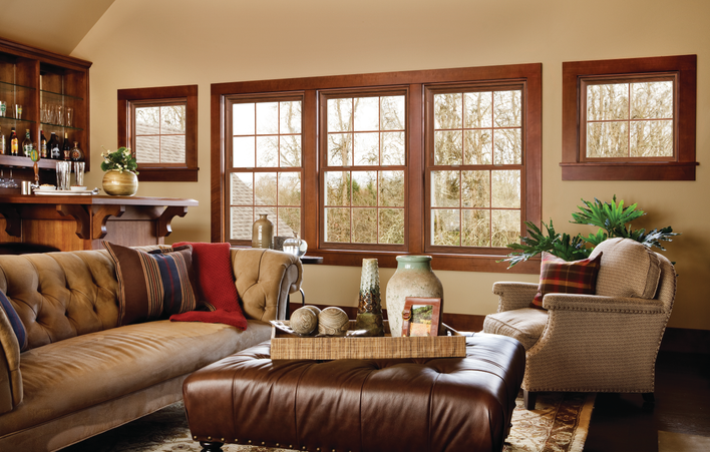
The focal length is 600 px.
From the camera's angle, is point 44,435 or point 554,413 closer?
point 44,435

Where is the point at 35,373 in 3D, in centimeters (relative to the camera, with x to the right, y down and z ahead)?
(-117, 54, 222)

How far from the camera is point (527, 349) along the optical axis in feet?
10.9

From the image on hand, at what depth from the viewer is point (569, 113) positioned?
496cm

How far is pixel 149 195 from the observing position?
630 centimetres

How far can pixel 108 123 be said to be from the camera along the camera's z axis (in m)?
6.42

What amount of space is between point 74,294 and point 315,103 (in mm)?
3244

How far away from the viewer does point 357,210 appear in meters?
5.71

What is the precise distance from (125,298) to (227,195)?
304 centimetres

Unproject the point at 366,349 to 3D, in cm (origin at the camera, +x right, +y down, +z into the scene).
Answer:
(4, 46, 225)

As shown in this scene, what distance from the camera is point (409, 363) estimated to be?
7.33 feet

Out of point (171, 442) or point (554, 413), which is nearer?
point (171, 442)

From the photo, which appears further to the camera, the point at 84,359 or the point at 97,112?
the point at 97,112

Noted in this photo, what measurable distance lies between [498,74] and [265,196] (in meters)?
2.51

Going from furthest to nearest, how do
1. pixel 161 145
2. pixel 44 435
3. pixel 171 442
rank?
pixel 161 145, pixel 171 442, pixel 44 435

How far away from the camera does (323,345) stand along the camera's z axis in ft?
7.42

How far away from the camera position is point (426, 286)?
7.79 ft

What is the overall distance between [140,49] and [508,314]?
4.69 meters

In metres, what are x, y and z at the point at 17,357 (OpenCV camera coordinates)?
(-1.16, 0.45, 2.07)

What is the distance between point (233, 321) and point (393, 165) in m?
2.72

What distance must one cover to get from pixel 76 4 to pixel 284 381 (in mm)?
5441

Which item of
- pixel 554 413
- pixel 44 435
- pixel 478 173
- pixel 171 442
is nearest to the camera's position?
pixel 44 435

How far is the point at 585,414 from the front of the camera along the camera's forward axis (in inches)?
127
